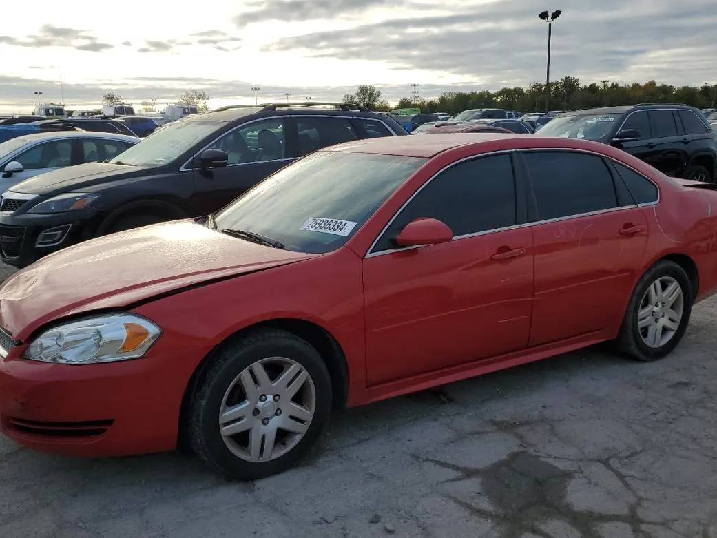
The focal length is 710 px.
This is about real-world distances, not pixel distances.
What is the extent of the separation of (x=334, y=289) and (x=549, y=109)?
6550 centimetres

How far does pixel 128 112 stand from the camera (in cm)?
4671

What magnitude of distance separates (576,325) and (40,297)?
3.13 m

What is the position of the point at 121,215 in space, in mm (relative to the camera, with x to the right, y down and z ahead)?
(-2261, -505, 6727)

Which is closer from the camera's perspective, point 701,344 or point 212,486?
point 212,486

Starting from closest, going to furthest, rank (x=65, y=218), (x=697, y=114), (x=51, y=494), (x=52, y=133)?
(x=51, y=494), (x=65, y=218), (x=52, y=133), (x=697, y=114)

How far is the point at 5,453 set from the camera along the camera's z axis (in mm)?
3628

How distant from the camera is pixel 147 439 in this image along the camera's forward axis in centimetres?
312

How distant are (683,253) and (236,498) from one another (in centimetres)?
350

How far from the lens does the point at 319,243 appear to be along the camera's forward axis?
3.68 meters

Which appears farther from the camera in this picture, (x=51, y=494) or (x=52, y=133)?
(x=52, y=133)

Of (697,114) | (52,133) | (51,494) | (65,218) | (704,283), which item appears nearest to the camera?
(51,494)

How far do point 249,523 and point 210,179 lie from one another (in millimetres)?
4635

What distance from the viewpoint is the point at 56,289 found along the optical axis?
3.45 meters

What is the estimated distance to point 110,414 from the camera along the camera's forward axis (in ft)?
9.93

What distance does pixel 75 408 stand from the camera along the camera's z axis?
2.99 metres

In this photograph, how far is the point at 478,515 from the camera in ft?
10.0

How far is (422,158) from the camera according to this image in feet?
13.2

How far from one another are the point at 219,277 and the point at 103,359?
0.63 metres

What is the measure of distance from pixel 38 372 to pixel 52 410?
0.17 meters

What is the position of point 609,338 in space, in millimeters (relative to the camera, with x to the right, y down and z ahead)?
(1692, 470, 4766)

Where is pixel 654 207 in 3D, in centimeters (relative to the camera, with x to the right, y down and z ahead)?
(201, -42, 483)

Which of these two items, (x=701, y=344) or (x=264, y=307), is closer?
(x=264, y=307)
